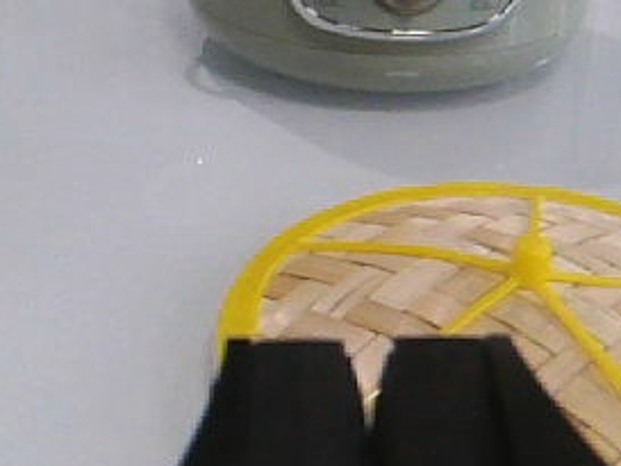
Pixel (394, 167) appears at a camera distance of 556 millimetres.
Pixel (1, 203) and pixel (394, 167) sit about 187 millimetres from each other.
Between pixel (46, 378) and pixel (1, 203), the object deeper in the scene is pixel (1, 203).
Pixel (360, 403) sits 106 millimetres from the camera.
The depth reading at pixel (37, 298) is 451 millimetres.
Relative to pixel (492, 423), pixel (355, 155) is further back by 462 millimetres.
